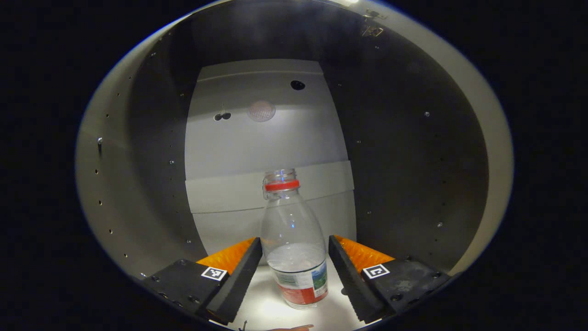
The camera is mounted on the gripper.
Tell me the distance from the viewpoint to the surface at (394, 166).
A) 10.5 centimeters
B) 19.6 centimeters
B

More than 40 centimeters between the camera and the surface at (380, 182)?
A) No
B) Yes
A

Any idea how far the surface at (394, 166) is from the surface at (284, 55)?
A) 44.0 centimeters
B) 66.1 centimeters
A

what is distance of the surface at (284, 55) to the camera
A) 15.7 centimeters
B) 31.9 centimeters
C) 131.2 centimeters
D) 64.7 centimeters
B

